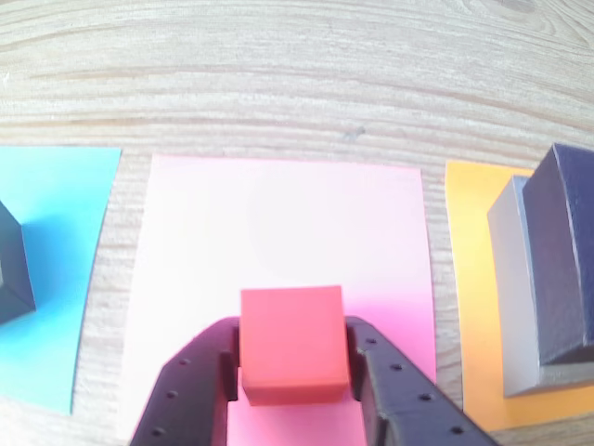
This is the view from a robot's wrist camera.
The z-distance from the camera to the pink paper square at (x=279, y=233) is 18.4 cm.
With the point at (x=535, y=413) set to zero depth, the point at (x=47, y=270) sits at 2.7 cm.
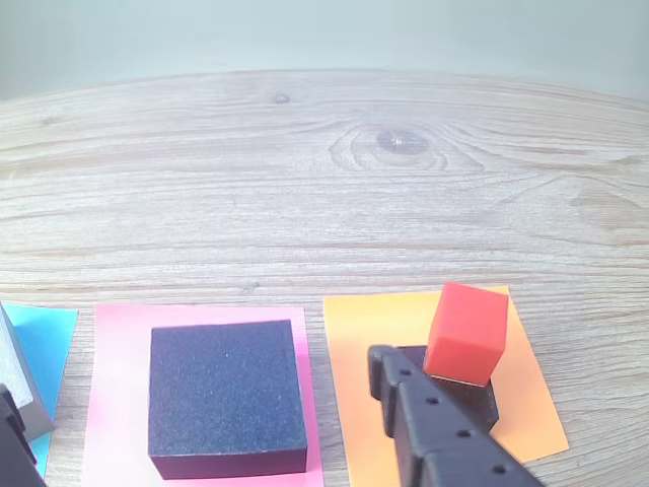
The z-distance from the camera to the point at (x=136, y=385) is 28.0 cm.
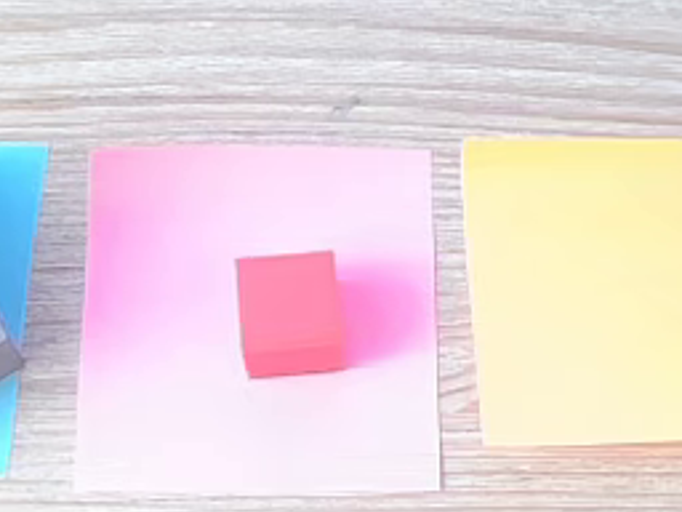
The z-distance from the camera to the point at (x=286, y=204) is 36.9 cm.
